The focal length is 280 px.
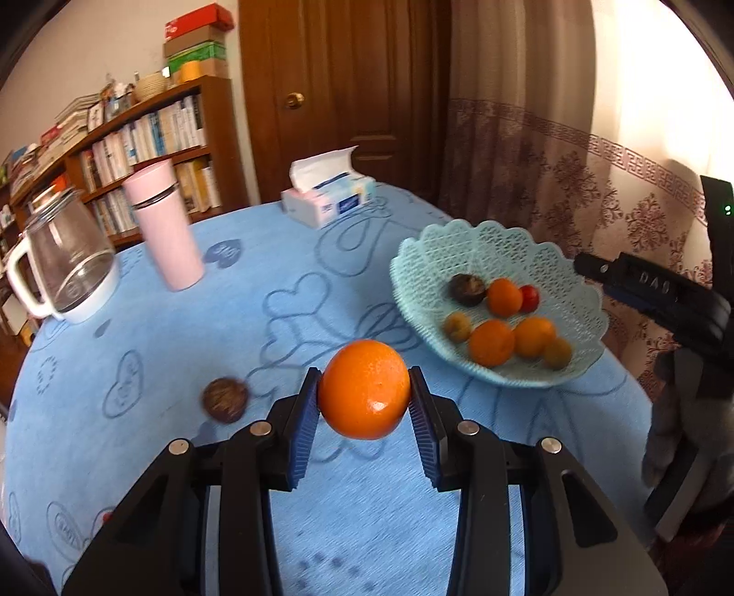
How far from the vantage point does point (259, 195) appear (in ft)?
3.649

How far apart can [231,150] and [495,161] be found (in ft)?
3.068

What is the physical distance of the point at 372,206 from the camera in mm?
451

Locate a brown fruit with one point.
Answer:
(225, 398)

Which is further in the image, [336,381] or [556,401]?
[556,401]

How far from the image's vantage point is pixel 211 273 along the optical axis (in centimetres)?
33.5

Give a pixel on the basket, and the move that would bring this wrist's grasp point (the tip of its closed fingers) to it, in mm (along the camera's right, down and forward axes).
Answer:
[546, 257], offset (208, -86, 142)

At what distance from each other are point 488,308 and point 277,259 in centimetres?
25.9

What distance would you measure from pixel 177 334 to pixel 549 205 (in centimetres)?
94.6

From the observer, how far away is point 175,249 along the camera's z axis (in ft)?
0.928

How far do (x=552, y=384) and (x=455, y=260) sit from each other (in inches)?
7.28

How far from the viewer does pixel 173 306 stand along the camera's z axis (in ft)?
0.943

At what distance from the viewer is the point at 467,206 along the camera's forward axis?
0.859 metres

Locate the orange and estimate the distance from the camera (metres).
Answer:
(364, 395), 0.097 metres

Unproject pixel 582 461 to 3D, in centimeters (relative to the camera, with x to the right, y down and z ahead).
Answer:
(17.0, 12.5, 14.3)

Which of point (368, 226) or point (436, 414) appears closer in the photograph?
point (436, 414)

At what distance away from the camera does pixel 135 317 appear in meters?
0.271

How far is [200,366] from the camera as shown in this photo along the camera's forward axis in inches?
9.02

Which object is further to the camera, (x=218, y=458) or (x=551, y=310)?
(x=551, y=310)

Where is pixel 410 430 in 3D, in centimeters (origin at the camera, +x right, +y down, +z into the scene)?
(3.3, 9.3, 18.9)
